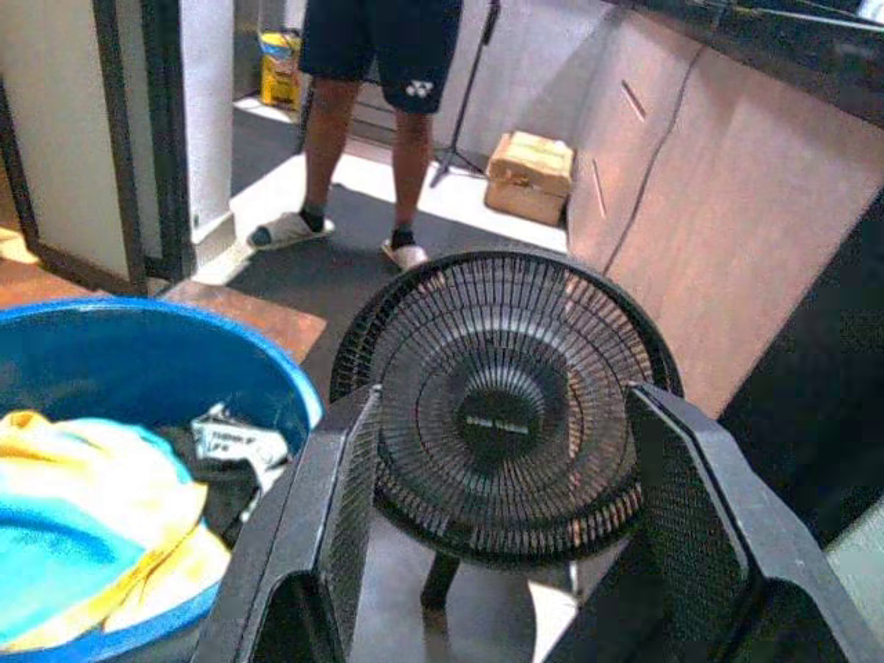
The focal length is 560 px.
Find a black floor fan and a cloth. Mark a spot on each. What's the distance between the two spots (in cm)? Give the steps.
Black floor fan: pixel (504, 355), depth ≈ 50.7 cm
Cloth: pixel (105, 544), depth ≈ 35.6 cm
Difference in the image plane ≈ 29.4 cm
Depth difference = 50.7 − 35.6 = 15.1 cm
Straight-line distance = √(difference in the image plane² + depth difference²) = √(29.4² + 15.1²) = 33.1 cm
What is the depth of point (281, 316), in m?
1.295
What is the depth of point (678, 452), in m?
0.087
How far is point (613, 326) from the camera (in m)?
0.486
